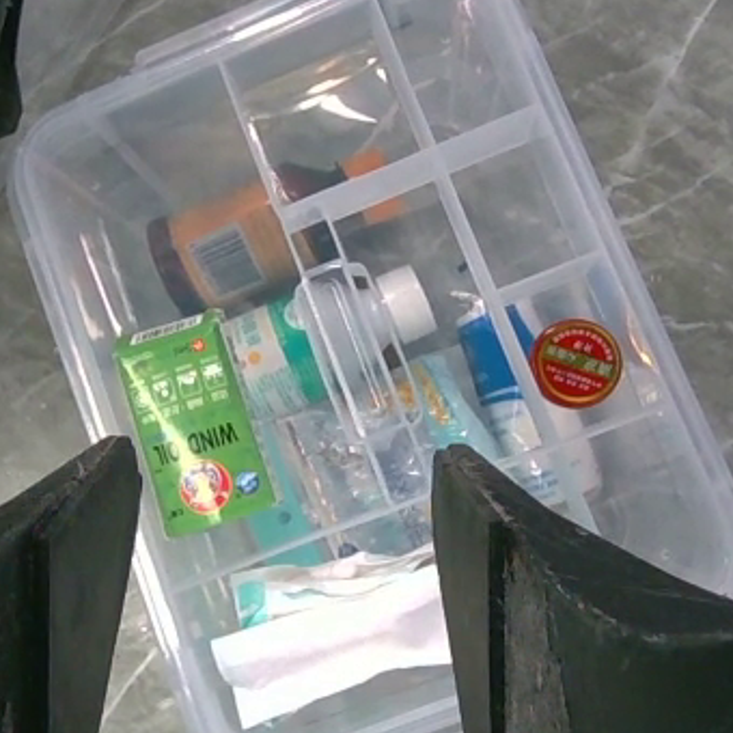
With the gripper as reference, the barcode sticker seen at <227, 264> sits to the left.
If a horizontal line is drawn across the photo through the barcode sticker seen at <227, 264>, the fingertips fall below it.
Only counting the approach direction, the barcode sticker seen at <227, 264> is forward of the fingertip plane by 151 millimetres.
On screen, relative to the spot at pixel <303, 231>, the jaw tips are lower.
